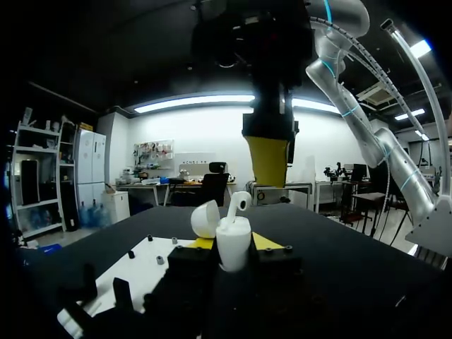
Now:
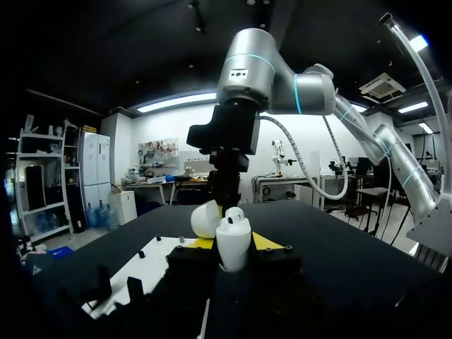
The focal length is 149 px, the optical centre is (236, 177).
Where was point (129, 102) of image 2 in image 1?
[127, 102]
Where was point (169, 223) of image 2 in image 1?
[162, 224]
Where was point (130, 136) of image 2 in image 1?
[126, 136]
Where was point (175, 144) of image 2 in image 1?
[171, 146]
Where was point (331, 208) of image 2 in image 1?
[326, 214]
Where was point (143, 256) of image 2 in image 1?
[132, 256]
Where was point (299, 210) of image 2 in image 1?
[297, 213]
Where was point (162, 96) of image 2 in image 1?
[159, 97]
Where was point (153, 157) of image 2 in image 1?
[148, 158]
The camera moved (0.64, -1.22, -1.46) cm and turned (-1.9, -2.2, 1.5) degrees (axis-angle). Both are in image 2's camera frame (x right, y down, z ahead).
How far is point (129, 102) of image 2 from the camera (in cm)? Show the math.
Match in image 1: (127, 102)
Lens distortion: too large to triangulate
Depth by eye ≈ 270.6 cm
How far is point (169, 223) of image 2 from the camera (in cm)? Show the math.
Match in image 1: (162, 224)
Lens distortion: too large to triangulate
Depth by eye ≈ 42.8 cm
